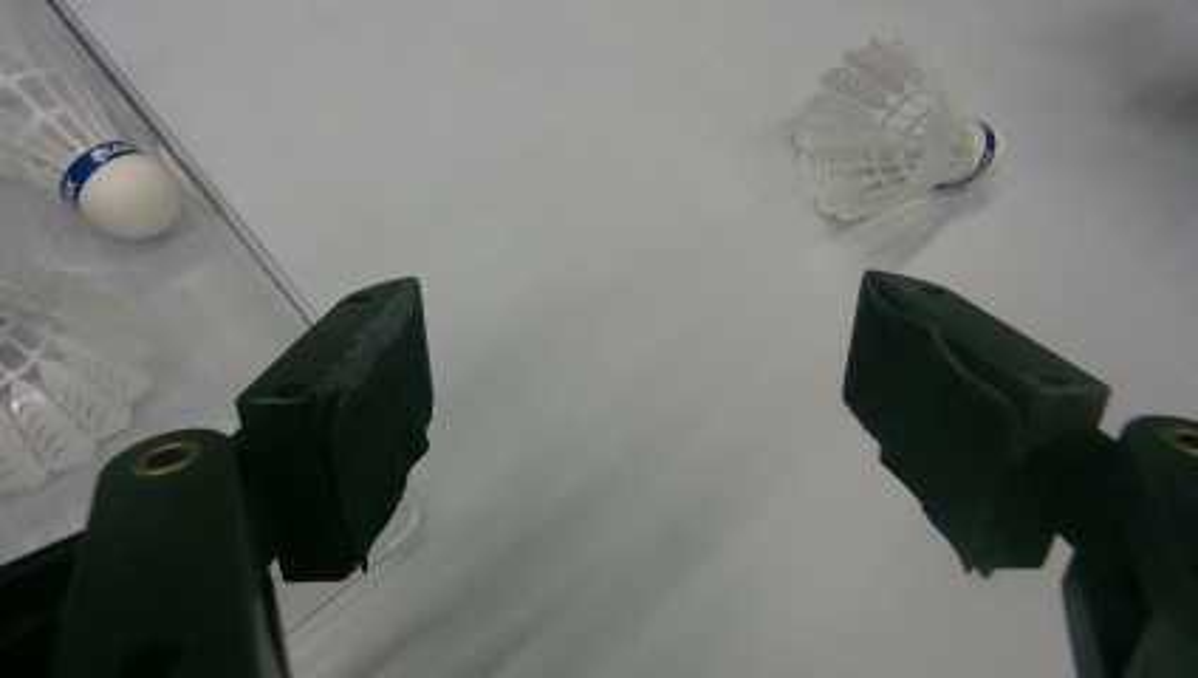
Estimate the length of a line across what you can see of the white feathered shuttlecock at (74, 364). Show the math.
Real size ≈ 5.1 cm
Edges: (74, 278), (74, 464)
Size in pixels = 464 - 278 = 186 px
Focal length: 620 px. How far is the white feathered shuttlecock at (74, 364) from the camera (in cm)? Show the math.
Distance from the camera = focal length · real size / size in pixels = 620 · 5.1 / 186 = 17.0 cm
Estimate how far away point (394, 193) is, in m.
0.227
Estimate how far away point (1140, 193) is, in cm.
27.7
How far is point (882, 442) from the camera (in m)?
0.095
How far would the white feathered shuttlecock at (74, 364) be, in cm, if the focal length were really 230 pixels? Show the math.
Distance from the camera = focal length · real size / size in pixels = 230 · 5.1 / 186 = 6.3 cm
